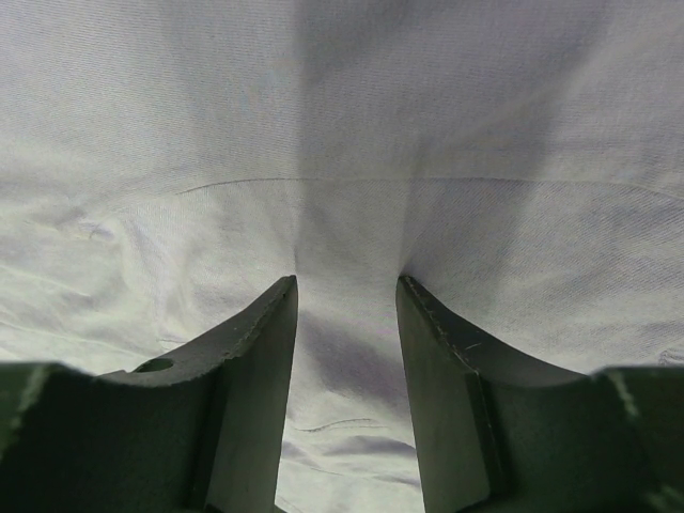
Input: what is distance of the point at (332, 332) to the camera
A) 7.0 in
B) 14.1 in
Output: A
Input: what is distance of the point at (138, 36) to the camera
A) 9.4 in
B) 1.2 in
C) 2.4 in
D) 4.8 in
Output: D
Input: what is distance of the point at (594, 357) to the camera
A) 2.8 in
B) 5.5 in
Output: B
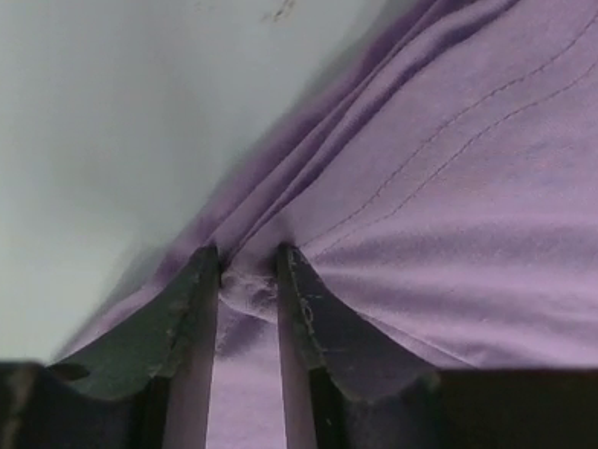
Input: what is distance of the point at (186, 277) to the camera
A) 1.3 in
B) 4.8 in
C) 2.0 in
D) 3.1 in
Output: B
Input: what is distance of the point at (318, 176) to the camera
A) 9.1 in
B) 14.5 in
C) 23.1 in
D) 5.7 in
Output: D
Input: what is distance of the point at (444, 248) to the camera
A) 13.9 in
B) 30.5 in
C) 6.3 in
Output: C
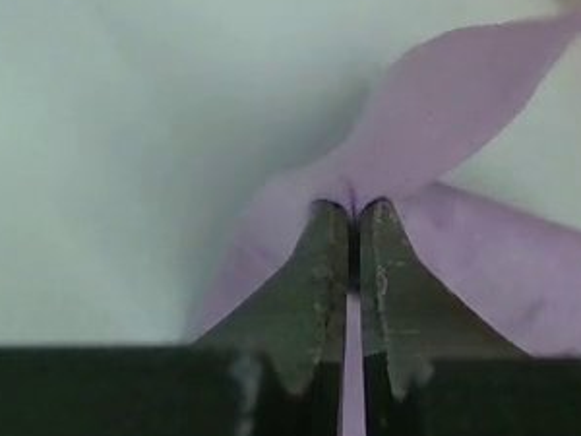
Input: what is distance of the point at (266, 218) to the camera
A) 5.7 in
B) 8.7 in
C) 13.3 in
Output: C
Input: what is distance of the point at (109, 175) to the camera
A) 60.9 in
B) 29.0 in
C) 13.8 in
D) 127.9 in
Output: C
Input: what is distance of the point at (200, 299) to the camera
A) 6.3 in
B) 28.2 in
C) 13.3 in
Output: C
